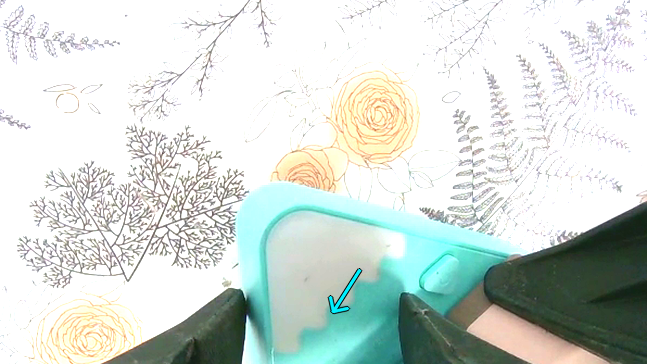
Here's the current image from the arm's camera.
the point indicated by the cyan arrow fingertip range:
0.4in
